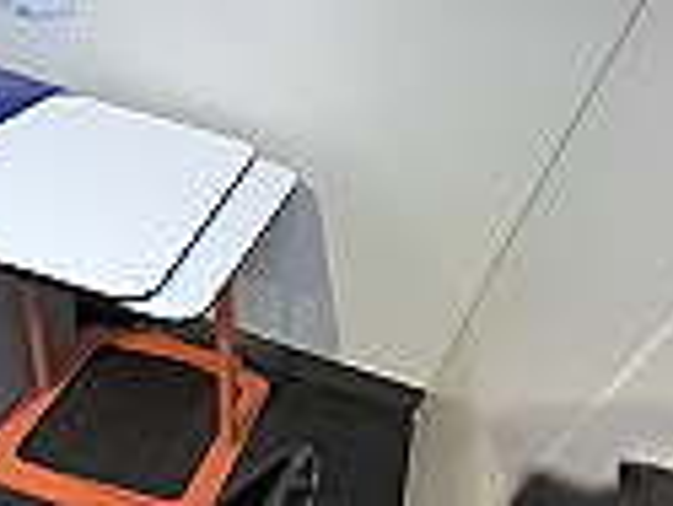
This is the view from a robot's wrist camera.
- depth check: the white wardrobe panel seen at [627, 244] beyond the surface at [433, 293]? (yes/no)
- no
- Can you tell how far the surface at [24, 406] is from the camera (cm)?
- 109.8 centimeters
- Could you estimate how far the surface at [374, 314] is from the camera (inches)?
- 45.9 inches
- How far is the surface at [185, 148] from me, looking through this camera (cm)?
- 89.1 centimeters
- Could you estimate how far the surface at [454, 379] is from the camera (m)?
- 1.039 meters
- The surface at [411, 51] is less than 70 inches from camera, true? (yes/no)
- yes
